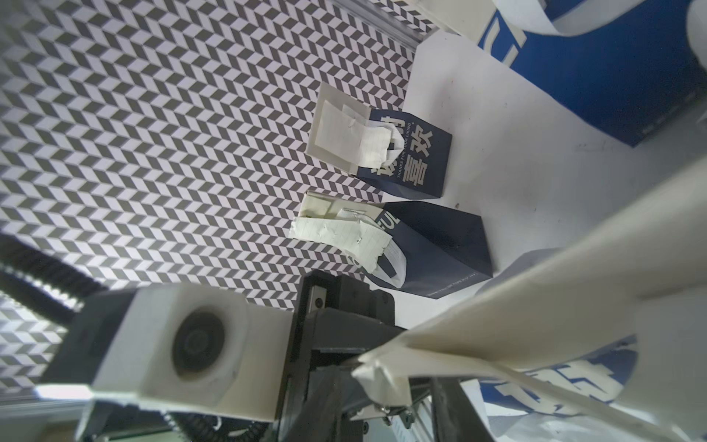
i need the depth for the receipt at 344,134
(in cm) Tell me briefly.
Estimated at 40.6 centimeters.
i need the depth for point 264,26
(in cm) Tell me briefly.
Estimated at 54.1 centimeters.
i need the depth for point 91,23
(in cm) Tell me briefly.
Estimated at 44.4 centimeters.
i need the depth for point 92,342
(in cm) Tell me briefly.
Estimated at 7.0 centimeters.
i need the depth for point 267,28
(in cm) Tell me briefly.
Estimated at 54.4 centimeters.
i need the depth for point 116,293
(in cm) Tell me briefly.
Estimated at 8.0 centimeters.
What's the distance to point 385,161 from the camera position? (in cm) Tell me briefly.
Roughly 40.9 centimeters.
